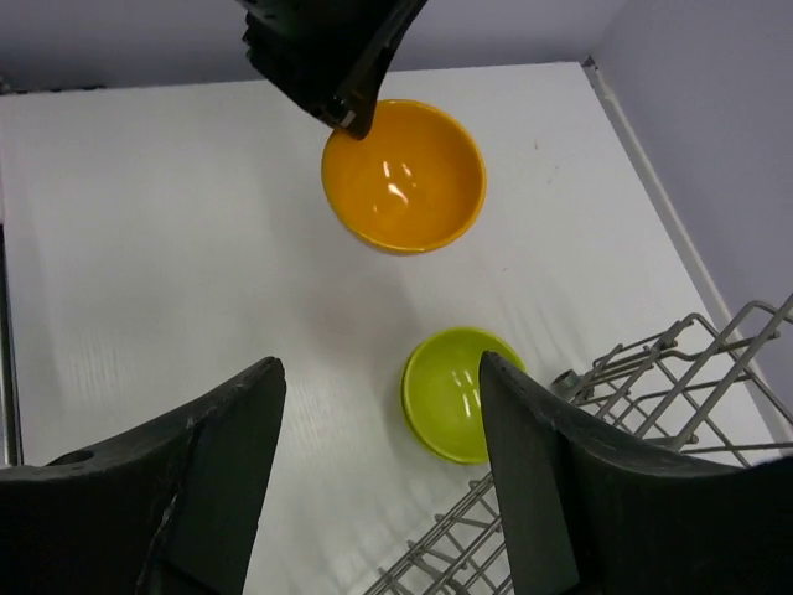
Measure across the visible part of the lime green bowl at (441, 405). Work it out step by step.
Real span ≈ 11.0 cm
Edge pixels: (431, 451), (479, 329)
Apparent span = √((479 - 431)² + (451 - 329)²) = 131 px
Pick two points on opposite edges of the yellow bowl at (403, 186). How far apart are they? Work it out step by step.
Real span ≈ 10.9 cm
Edge pixels: (340, 221), (469, 136)
Apparent span = √((469 - 340)² + (221 - 136)²) = 154 px
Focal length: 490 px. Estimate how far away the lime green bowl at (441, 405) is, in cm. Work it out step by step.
Distance from the camera = focal length · real span / apparent span = 490 · 11.0 / 131 = 41.1 cm
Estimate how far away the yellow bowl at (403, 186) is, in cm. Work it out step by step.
Distance from the camera = focal length · real span / apparent span = 490 · 10.9 / 154 = 34.7 cm
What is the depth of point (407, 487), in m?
0.42
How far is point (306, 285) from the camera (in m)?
0.47
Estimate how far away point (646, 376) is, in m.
0.51
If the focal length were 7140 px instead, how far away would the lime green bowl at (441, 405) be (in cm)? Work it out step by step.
Distance from the camera = focal length · real span / apparent span = 7140 · 11.0 / 131 = 599.5 cm
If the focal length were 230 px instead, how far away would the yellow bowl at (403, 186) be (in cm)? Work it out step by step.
Distance from the camera = focal length · real span / apparent span = 230 · 10.9 / 154 = 16.3 cm
